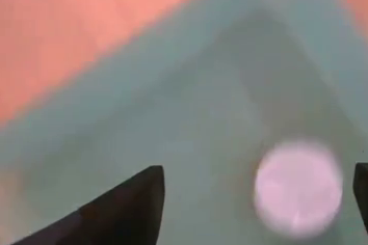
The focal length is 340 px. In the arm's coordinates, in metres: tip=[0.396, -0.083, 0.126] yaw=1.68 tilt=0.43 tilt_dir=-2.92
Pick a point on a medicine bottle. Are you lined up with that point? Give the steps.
Medicine bottle: at (299, 189)
Spot straight below the gripper: (257, 168)
Offset right in the picture ≈ 0.022 m
Offset up in the picture ≈ -0.010 m
Picture right, in the arm's axes = (cos(yaw), sin(yaw)) = (cos(1.68), sin(1.68)) = (-0.109, 0.994)
Picture up, in the arm's axes = (-sin(yaw), cos(yaw)) = (-0.994, -0.109)
Move = offset right × picture right + offset up × picture up = 0.022 × (-0.109, 0.994) + (-0.010) × (-0.994, -0.109) = (0.008, 0.023) m
Target = tip + move = (0.396, -0.083) + (0.008, 0.023) = (0.404, -0.060) m
Distance to move = √(0.008² + 0.023²) = 0.024 m
Lined up (within 0.02 m)? 0.024 ≥ 0.02, so no
